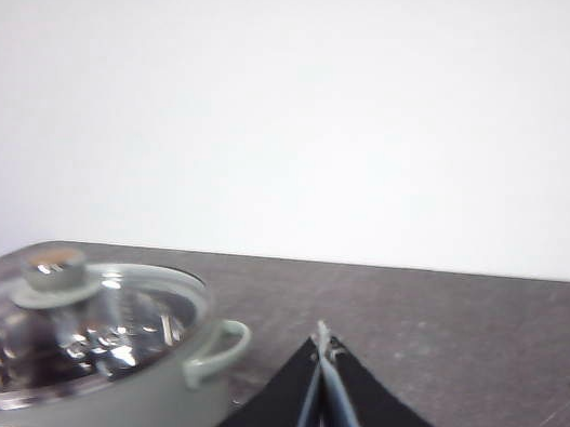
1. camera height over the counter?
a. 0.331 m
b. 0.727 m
a
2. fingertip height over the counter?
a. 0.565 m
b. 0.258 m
b
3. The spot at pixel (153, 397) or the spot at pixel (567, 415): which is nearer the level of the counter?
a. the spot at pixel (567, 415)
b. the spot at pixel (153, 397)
a
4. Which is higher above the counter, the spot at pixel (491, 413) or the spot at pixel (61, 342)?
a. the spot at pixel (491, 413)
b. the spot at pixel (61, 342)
b
